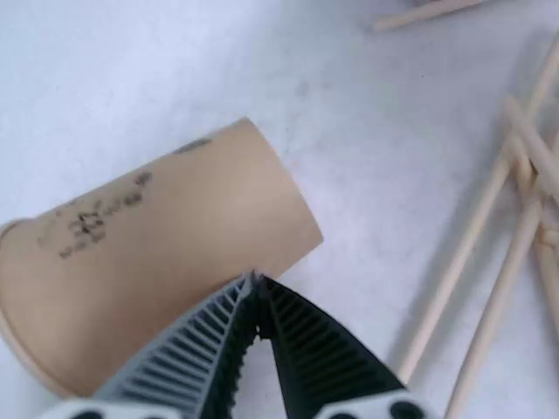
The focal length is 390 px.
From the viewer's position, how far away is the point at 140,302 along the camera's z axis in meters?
0.116

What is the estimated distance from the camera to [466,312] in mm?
139

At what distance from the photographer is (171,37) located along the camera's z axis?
0.205 meters

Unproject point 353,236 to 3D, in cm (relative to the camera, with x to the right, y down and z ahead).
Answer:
(2.9, 1.0, 15.6)

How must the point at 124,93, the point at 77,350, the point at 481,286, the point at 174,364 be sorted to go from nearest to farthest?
the point at 174,364
the point at 77,350
the point at 481,286
the point at 124,93

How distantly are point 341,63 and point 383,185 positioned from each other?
0.197ft

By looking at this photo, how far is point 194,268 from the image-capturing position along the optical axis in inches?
4.73

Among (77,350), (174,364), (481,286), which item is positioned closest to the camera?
(174,364)

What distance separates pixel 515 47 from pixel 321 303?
12.7 centimetres

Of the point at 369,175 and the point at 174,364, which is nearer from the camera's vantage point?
the point at 174,364

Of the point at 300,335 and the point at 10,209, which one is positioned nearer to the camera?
the point at 300,335

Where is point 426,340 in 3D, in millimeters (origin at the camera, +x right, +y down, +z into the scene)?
(51, 45, 137)

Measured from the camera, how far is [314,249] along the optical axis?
0.146 metres

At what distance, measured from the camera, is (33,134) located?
0.215 meters

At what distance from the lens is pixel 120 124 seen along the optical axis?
200 millimetres

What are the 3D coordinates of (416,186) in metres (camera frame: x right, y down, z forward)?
(0.053, -0.010, 0.154)

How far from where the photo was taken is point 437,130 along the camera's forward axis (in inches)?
6.19

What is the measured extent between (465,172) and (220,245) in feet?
0.317

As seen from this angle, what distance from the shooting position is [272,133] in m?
0.176

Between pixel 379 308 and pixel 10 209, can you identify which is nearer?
pixel 379 308

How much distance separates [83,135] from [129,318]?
0.128 m

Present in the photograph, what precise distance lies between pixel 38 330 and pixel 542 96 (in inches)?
7.33

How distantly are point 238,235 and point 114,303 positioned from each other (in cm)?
4.1
